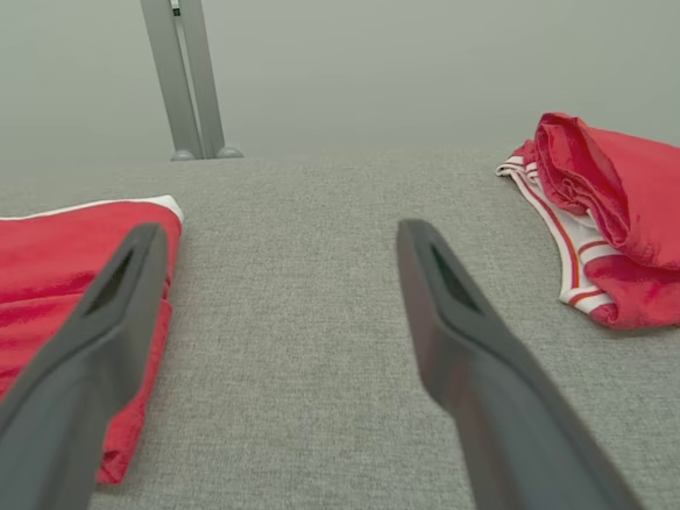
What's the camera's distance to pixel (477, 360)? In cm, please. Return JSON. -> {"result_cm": 8.2}
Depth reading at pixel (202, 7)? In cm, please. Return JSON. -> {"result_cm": 69.8}
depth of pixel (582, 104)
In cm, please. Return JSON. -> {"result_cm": 76.9}
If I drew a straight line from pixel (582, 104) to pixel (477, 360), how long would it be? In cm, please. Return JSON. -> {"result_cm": 77.5}
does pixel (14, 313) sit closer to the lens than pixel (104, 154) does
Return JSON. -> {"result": true}
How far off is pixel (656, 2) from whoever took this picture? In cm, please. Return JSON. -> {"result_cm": 69.8}
